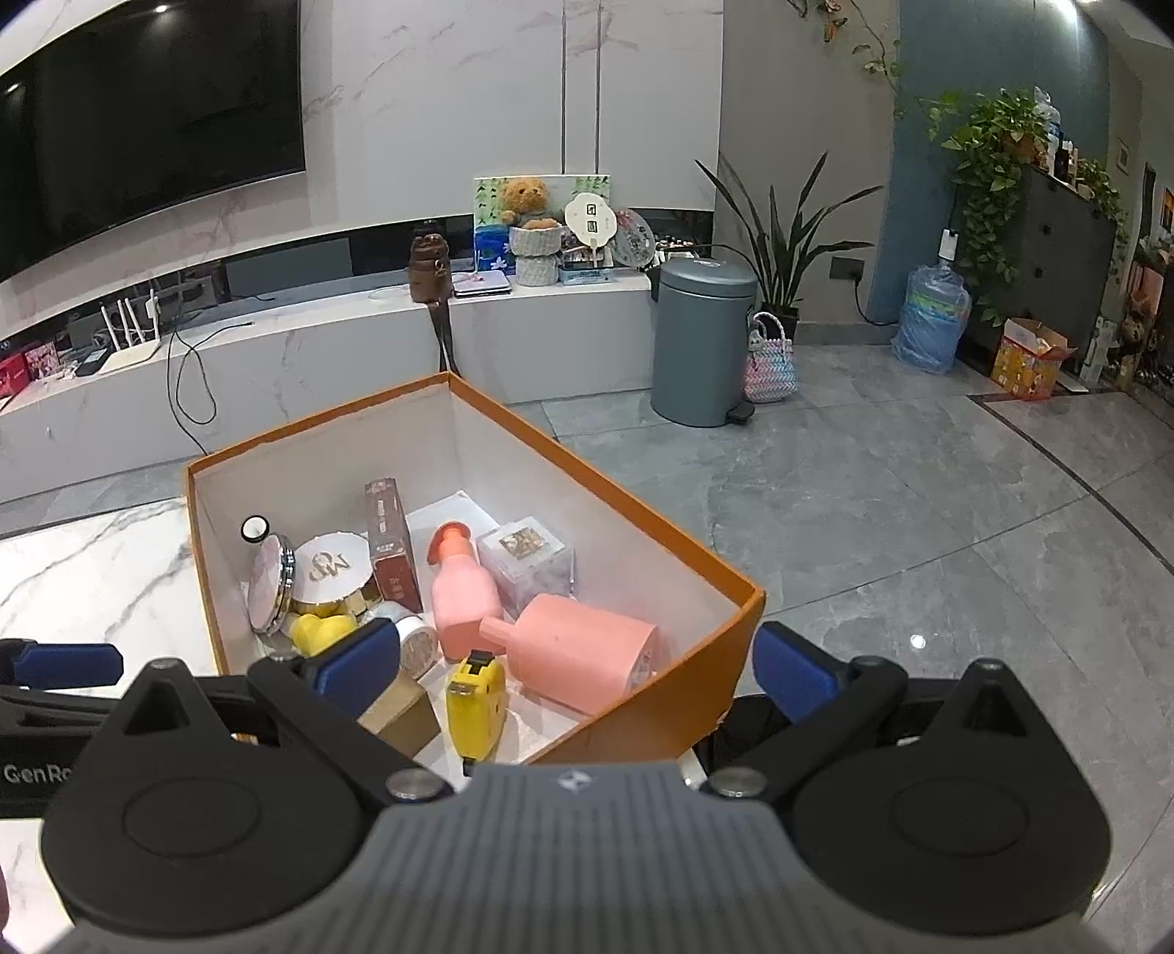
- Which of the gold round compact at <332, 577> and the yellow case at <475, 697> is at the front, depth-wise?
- The yellow case.
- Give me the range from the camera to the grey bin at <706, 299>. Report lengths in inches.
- 47.4 inches.
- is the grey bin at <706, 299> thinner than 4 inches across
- No.
